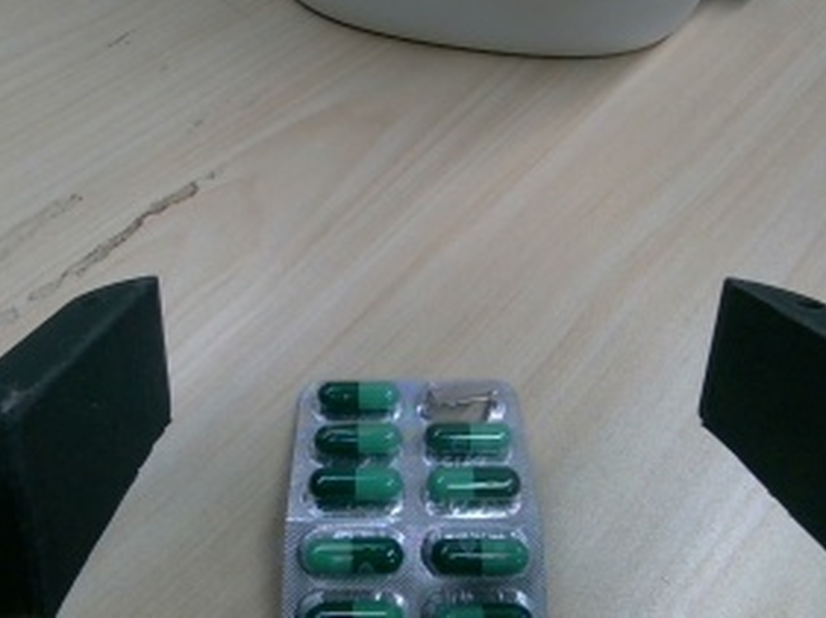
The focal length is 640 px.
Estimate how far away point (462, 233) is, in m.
0.201
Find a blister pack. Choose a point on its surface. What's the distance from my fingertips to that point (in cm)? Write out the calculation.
Where the fingertips would meet: pixel (433, 307), depth: about 11.4 cm
Blister pack: pixel (413, 522), depth: about 14.5 cm
Ahead = object depth - fingertip depth = 14.5 - 11.4 = 3.1 cm
Right of the fingertips: about -0.2 cm
Down from the fingertips: about 5.1 cm
Total distance = sqrt(ahead^2 + right^2 + down^2) = sqrt(3.1^2 + (-0.2)^2 + 5.1^2) = 6.0 cm
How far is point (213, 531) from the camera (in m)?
0.153
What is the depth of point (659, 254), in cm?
19.8
